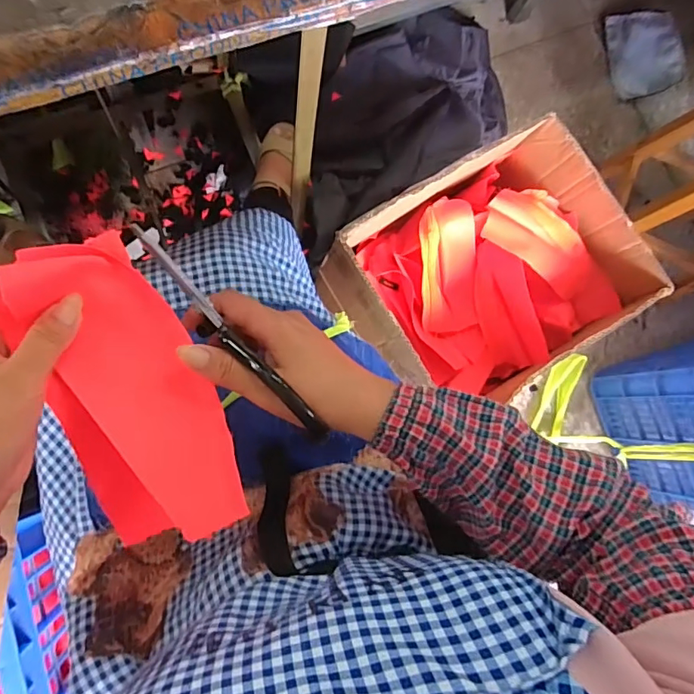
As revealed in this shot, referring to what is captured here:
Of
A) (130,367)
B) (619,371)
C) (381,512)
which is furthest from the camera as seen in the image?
(619,371)

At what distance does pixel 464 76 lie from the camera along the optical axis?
46.79 inches

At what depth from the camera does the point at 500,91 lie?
1222 mm

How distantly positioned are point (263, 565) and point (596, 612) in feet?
0.69

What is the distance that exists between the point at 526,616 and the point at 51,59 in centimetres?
40.9

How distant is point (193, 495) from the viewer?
0.979ft

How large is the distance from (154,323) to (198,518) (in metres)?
0.12

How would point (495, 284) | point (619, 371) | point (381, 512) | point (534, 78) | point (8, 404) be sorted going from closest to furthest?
point (8, 404), point (381, 512), point (495, 284), point (619, 371), point (534, 78)

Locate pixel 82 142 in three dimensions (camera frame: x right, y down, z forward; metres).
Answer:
(-0.553, -0.425, 0.980)

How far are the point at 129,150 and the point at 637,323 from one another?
119.7cm

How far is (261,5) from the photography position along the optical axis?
32.9 cm

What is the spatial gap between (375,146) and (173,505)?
1.01 m

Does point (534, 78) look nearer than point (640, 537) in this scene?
No

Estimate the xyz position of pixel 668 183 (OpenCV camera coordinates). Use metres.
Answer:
(0.756, -0.389, 1.243)

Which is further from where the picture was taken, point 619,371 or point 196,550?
point 619,371

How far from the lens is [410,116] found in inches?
43.74

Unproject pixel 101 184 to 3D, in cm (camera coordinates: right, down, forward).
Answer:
(-50.2, -33.0, 96.4)

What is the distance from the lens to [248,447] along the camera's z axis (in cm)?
46.1

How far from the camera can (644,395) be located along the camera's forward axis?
102.7 cm

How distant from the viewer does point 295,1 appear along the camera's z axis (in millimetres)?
335

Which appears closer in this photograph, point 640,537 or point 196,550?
point 640,537

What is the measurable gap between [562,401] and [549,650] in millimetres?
991

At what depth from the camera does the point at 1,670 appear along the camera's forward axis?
1.572 ft
